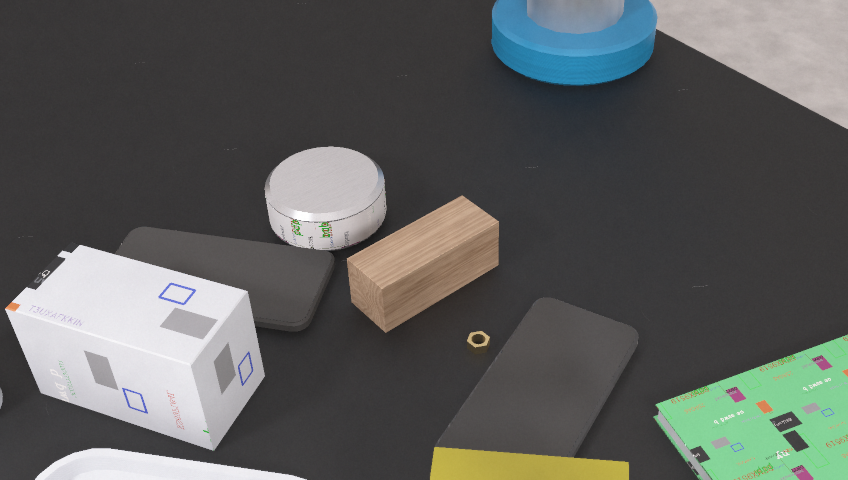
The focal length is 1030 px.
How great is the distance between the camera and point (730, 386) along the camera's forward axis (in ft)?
1.98

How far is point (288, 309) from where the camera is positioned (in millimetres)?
670

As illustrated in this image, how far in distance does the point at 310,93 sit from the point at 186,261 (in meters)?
0.23

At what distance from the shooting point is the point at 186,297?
58.6 centimetres

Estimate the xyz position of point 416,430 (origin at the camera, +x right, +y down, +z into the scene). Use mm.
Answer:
(-4, 111, 603)

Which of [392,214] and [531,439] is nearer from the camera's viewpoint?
[531,439]

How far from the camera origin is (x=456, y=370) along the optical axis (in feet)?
2.09

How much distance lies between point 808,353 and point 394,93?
40.8 centimetres

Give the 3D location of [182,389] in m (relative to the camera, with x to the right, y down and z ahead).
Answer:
(-0.133, 0.082, 0.566)

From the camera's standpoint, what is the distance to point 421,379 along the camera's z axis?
632mm

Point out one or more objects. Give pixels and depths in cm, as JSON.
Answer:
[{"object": "phone", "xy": [544, 383], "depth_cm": 61.6}, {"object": "block", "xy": [423, 262], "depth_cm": 65.3}]

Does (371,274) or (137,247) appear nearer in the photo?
(371,274)

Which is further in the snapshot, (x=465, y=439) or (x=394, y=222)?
(x=394, y=222)

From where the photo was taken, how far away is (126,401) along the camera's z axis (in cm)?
59.9

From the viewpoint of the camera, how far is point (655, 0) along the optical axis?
231.0 cm

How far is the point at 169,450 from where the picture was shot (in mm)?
598

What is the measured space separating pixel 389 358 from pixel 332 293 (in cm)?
7.2
